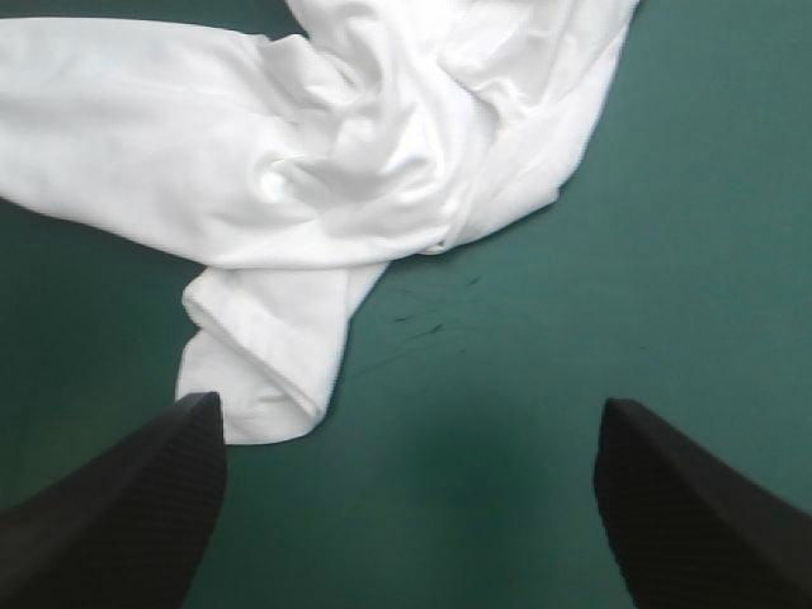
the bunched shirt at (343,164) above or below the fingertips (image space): above
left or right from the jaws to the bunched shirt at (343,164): left
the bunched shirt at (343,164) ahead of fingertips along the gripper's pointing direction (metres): 0.23
